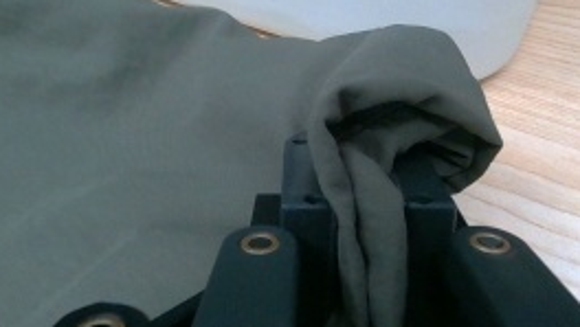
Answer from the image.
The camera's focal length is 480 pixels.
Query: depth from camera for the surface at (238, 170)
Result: 15.9 centimetres
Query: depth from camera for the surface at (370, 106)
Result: 8.9 centimetres
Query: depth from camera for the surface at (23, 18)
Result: 18.3 centimetres
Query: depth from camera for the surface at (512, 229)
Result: 17.6 centimetres
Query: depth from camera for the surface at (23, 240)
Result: 16.3 centimetres
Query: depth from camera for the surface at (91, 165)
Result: 17.3 centimetres
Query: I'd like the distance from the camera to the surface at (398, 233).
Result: 7.7 centimetres
